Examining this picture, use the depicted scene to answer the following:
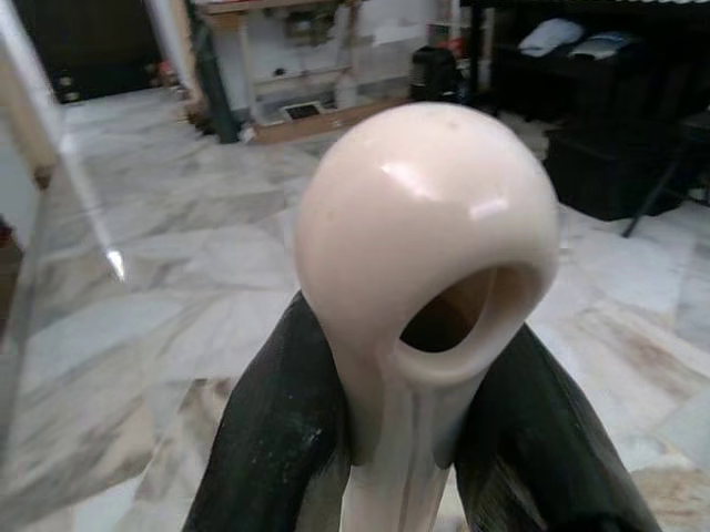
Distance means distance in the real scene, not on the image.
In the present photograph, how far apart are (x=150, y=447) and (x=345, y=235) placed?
3.786 ft

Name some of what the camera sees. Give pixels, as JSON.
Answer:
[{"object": "broom handle", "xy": [421, 276]}]

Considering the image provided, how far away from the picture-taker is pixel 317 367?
64mm

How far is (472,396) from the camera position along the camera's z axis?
67mm

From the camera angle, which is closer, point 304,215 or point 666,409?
point 304,215

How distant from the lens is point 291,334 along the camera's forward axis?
0.068 metres

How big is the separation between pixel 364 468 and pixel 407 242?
4.4 cm

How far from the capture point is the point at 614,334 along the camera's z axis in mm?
1198

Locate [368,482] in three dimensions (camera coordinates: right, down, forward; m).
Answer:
(0.002, 0.040, 0.083)

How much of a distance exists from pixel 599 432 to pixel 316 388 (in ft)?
0.136

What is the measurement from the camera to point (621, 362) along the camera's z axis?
1.115 m

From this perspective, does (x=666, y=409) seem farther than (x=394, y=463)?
Yes

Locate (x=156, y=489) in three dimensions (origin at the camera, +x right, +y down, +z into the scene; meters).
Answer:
(-0.425, 0.471, 0.943)

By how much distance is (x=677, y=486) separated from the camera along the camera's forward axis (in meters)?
0.873

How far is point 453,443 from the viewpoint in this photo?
75 mm

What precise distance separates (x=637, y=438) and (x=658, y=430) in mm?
54

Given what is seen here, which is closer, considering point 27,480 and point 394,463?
point 394,463

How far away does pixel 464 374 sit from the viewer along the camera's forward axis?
0.197ft
